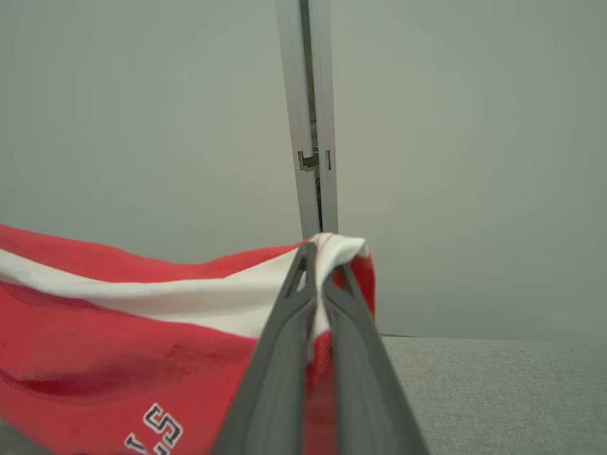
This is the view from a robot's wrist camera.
| 3D distance between pixel <282, 77> and pixel <492, 69> | 0.33 meters. |
| the grey vertical post at <309, 126> distance from lens | 0.55 meters. |
| spatial distance pixel <208, 186> to the grey vertical post at <309, 126> | 0.24 meters. |
| pixel <590, 210> camera range | 0.52 meters. |
